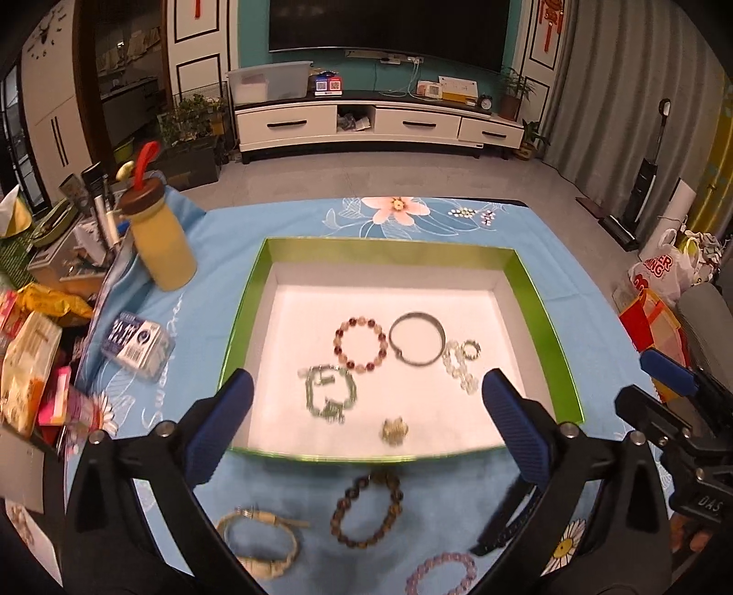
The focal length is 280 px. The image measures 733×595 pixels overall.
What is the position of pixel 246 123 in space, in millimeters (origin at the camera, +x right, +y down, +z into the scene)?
(-711, -983, 1342)

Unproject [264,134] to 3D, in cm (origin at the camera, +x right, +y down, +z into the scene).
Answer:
(-61.6, -94.0, 143.6)

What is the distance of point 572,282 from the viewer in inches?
14.61

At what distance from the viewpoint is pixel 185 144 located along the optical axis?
4.346 feet

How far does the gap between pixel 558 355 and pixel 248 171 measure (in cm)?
174.8

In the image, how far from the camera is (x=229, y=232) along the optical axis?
0.391m

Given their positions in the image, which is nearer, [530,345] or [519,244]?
[530,345]

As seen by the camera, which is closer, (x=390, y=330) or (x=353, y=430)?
(x=353, y=430)

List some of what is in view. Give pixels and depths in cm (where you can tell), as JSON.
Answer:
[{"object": "blue cloth", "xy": [544, 243], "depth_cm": 43.6}, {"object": "brown bead bracelet", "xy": [366, 511]}]

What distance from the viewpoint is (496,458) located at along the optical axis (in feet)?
0.676

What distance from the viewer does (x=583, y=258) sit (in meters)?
1.183

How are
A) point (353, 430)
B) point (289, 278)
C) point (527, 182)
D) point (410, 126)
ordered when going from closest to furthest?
point (353, 430)
point (289, 278)
point (410, 126)
point (527, 182)

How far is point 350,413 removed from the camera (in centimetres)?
23.3

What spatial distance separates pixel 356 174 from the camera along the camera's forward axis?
4.955 ft

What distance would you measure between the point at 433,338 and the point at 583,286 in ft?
1.010

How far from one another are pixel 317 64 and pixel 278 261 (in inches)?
73.14

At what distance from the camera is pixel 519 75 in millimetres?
1533

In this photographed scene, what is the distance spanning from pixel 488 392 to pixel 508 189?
1.883 meters
